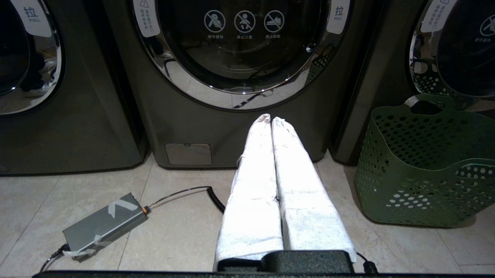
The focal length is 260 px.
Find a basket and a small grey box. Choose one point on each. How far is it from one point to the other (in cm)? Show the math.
Basket: at (425, 178), depth ~ 62.8 cm
Small grey box: at (97, 231), depth ~ 74.8 cm
Offset in the image plane ~ 90.4 cm
Depth offset = 74.8 - 62.8 = 12.0 cm
Straight-line distance = sqrt(offset in the image plane**2 + depth offset**2) = sqrt(90.4**2 + 12.0**2) = 91.2 cm
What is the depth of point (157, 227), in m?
0.814
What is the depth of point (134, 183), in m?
0.940
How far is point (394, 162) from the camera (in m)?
0.645
